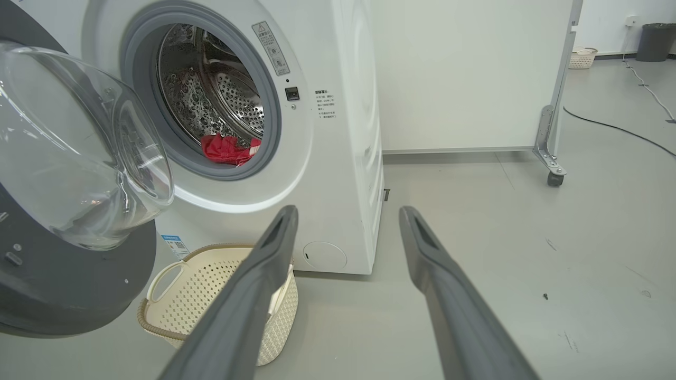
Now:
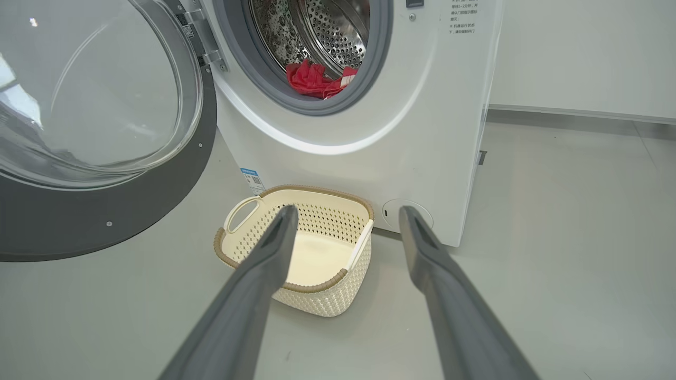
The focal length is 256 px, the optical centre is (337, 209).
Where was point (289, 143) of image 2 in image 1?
[209, 206]
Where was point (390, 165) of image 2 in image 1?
[301, 215]
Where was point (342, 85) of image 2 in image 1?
[251, 154]
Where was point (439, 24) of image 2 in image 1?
[312, 111]
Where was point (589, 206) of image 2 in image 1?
[467, 223]
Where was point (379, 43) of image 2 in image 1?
[273, 124]
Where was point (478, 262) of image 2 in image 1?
[390, 284]
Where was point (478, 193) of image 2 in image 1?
[385, 225]
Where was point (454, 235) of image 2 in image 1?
[365, 265]
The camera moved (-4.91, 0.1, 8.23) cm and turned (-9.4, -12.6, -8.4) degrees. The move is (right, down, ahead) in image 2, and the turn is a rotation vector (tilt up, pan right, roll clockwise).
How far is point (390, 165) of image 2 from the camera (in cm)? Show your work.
In image 1: (301, 215)
Lens distortion: small
With the camera's turn undone = (301, 215) rotated by (9.4, 12.6, 8.4) degrees = (360, 172)
Disparity in x = 360 - 390 = -30 px
Pixels from centre = 360 - 337 = 23 px
Depth = (focal length * move right - pixels from centre * move ahead) / disparity = (256 * (-4.91) - 23 * 8.23) / (-30) = (-1256.96 - 189.29) / (-30) = -1446.25 / (-30) = 48.2 cm
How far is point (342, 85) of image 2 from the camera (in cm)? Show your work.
In image 1: (251, 154)
Lens distortion: small
With the camera's turn undone = (251, 154) rotated by (9.4, 12.6, 8.4) degrees = (319, 103)
Disparity in x = 319 - 342 = -23 px
Pixels from centre = 319 - 337 = -18 px
Depth = (focal length * move right - pixels from centre * move ahead) / disparity = (256 * (-4.91) - (-18) * 8.23) / (-23) = (-1256.96 - (-148.14)) / (-23) = -1108.82 / (-23) = 48.2 cm
